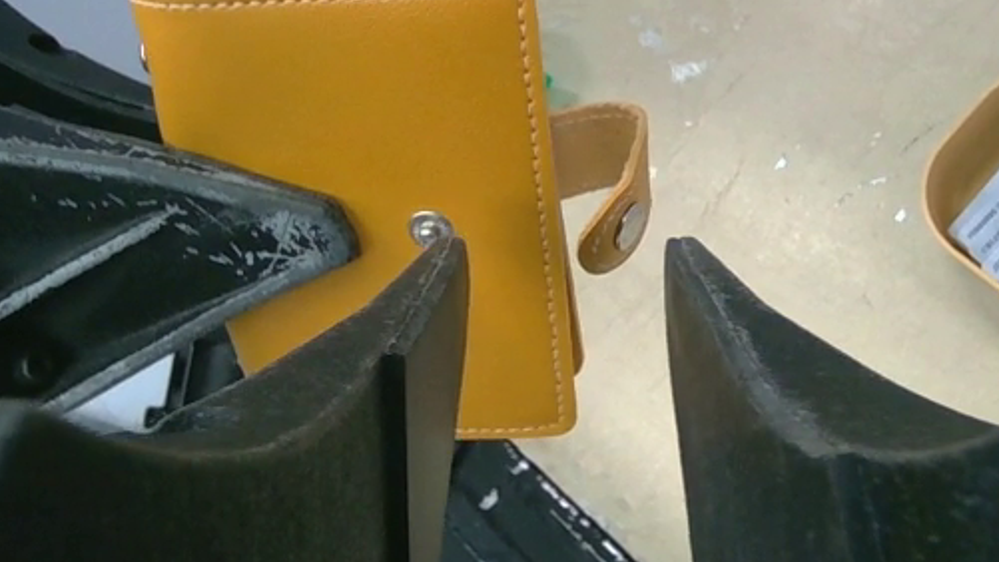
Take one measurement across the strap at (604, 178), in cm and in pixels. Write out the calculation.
Physical size ≈ 3.4 cm
Endpoints: (597, 105), (614, 267)
Size in pixels = sqrt((614 - 597)^2 + (267 - 105)^2) = 163 px
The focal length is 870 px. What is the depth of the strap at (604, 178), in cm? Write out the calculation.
Distance = focal length * physical size / size in pixels = 870 * 3.4 / 163 = 18.1 cm
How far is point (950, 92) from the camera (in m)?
0.44
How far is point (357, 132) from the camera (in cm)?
16.0
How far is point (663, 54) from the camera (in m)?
0.54
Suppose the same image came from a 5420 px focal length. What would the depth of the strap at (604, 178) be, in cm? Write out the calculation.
Distance = focal length * physical size / size in pixels = 5420 * 3.4 / 163 = 113.1 cm
